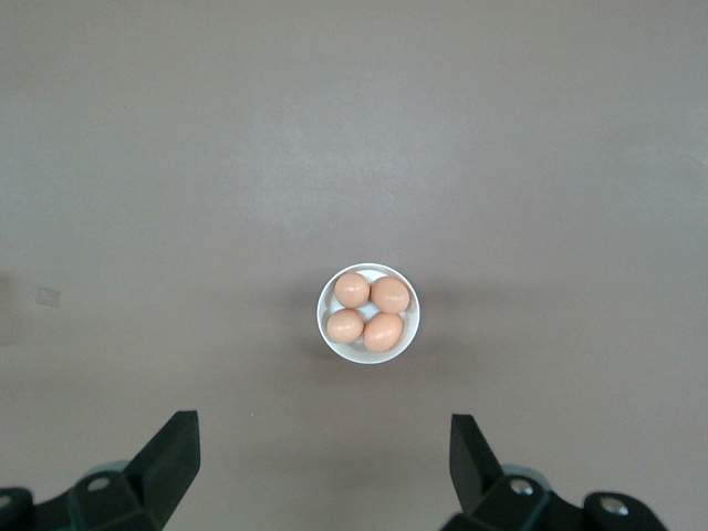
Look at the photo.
distance camera point <245, 65>
a: 0.25 metres b: 1.07 metres c: 0.51 metres d: 0.12 metres
c
Work out how far point <4, 322> is from point <633, 41>.
a: 1.70 metres b: 0.86 metres c: 6.66 metres d: 3.36 metres
b
I'm wondering how far point <39, 498> is from point <617, 316>.
a: 0.38 metres b: 0.80 metres
b
I'd like to know the distance between point <225, 447> and point <690, 334>.
a: 1.29 metres b: 0.43 metres c: 0.89 metres d: 0.62 metres
d
How far is point <633, 41> from where the picture was taken?
a: 0.25 metres b: 0.51 metres
b
